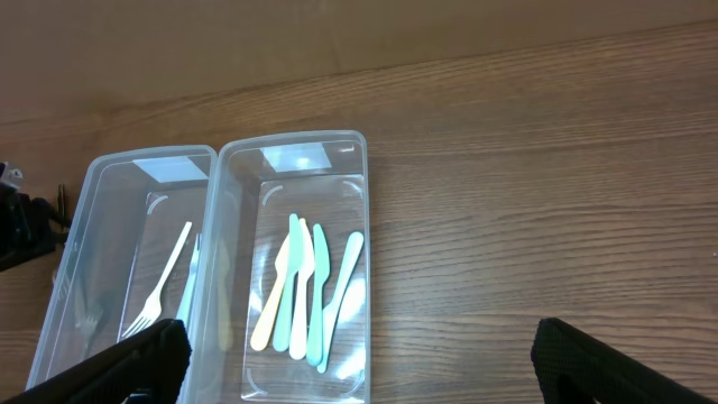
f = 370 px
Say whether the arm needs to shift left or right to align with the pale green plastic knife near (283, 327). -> Left.
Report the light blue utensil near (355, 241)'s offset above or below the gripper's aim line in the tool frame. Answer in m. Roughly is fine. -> 0.18 metres down.
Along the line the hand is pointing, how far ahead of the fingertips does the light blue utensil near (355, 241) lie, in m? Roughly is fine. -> 0.34 metres.
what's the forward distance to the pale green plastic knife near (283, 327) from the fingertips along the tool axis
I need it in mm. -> 274 millimetres.
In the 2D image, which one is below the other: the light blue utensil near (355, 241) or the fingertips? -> The fingertips.
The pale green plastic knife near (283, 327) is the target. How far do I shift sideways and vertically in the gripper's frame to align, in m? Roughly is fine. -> 0.09 metres left / 0.26 metres down.
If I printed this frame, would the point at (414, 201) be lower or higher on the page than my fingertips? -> Higher.
